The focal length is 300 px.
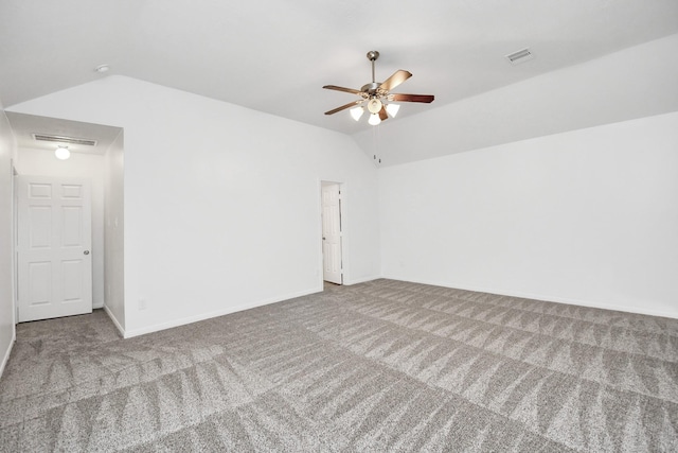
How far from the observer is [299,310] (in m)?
4.49

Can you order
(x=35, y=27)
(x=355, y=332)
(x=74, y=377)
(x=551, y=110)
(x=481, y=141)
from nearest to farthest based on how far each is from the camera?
1. (x=35, y=27)
2. (x=74, y=377)
3. (x=355, y=332)
4. (x=551, y=110)
5. (x=481, y=141)

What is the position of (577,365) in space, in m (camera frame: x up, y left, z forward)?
(-1.25, -2.15, 2.67)

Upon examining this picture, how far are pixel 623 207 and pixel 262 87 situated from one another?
517cm

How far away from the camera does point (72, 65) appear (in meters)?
2.76

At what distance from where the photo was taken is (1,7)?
178 centimetres

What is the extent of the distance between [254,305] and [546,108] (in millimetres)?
5163

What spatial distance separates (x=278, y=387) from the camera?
2.39 metres

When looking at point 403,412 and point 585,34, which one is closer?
point 403,412

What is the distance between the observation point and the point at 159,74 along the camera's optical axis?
11.4 feet

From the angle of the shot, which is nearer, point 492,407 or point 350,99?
point 492,407

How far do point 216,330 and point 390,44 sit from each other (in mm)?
3797

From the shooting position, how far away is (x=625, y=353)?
2.88m

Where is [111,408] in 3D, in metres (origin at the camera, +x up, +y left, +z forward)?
(-1.32, 1.64, 2.15)

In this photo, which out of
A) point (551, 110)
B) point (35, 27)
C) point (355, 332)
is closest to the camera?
point (35, 27)

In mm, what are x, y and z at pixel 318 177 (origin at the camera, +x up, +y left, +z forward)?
(923, 391, 5633)

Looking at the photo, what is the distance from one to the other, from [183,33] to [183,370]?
306cm

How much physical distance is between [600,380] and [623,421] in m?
0.57

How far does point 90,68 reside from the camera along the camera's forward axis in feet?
9.78

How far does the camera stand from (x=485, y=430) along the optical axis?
1.88 m

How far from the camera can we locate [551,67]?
3.58 metres

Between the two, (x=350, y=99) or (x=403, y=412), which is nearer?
(x=403, y=412)

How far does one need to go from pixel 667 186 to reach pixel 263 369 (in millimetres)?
5346
